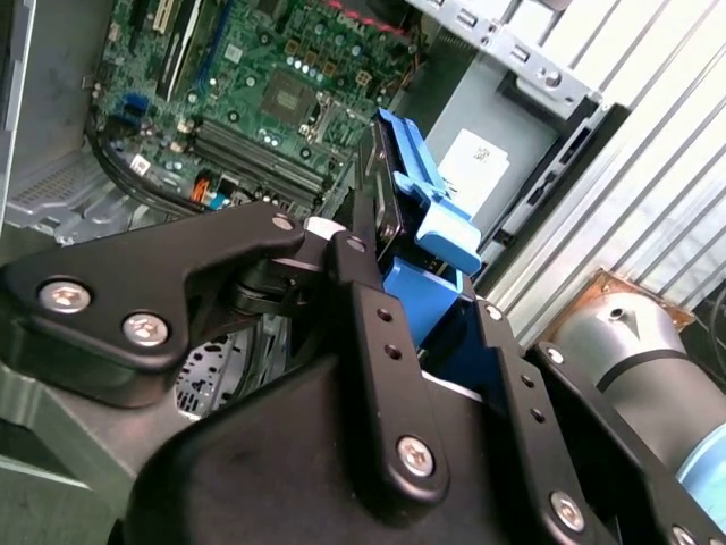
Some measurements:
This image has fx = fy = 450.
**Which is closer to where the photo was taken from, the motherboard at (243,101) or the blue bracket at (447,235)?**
blue bracket

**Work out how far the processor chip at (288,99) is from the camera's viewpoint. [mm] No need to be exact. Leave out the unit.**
412

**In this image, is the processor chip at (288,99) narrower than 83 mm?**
yes

